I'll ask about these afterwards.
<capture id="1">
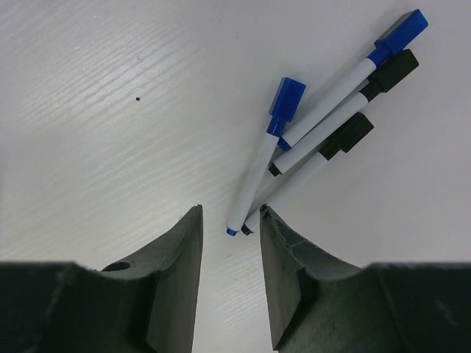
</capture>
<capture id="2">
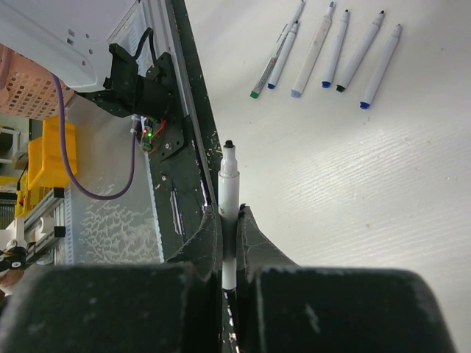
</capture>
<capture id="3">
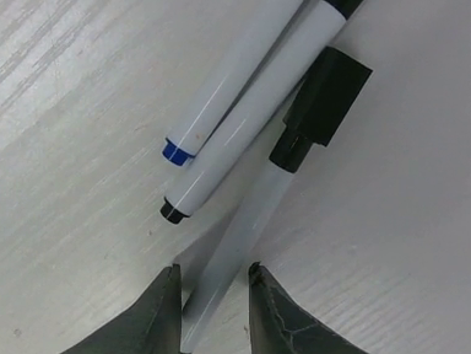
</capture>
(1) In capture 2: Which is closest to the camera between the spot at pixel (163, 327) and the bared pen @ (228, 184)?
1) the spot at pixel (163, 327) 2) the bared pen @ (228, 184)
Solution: 1
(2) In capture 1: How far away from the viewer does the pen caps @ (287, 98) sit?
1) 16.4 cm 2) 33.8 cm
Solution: 1
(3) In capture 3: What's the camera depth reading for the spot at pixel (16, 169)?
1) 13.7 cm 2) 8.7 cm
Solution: 1
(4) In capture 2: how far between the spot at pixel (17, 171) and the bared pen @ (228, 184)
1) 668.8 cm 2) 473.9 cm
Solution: 2
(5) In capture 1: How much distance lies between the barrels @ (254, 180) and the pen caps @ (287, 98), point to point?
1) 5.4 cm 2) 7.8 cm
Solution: 1
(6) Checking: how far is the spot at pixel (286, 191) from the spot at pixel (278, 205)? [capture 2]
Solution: 2.0 cm
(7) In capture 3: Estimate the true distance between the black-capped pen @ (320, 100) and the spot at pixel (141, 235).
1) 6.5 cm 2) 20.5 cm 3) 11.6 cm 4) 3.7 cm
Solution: 1
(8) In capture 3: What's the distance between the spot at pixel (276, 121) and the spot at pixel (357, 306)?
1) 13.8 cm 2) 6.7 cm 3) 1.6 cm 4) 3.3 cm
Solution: 2
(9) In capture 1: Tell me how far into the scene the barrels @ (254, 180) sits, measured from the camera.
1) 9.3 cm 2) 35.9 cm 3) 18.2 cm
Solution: 3
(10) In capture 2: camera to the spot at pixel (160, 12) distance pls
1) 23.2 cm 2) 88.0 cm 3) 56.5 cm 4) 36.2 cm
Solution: 3
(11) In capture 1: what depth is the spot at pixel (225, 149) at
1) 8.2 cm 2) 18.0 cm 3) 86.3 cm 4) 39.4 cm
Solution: 2
